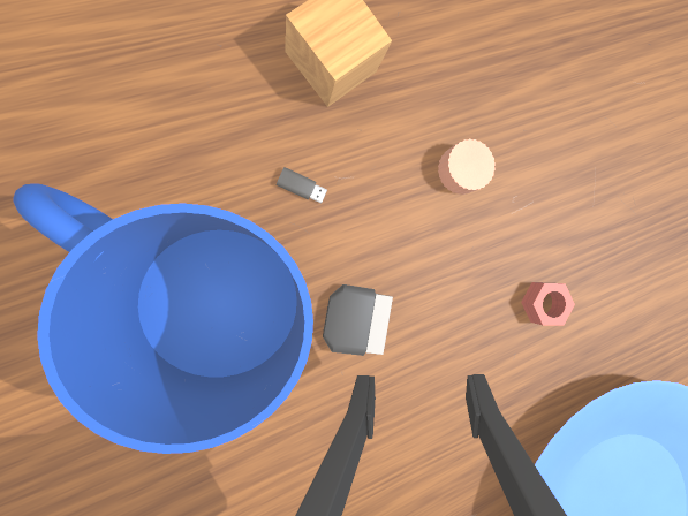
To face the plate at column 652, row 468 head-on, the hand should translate 16.7 cm right and 13.8 cm down.
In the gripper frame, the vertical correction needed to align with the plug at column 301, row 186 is 5.5 cm up.
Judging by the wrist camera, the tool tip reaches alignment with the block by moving up.
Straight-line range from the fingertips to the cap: 12.9 cm.
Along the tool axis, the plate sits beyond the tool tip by 6.6 cm.
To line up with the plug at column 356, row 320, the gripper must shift left.
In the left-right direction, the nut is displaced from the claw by 9.2 cm right.
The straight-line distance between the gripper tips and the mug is 13.2 cm.
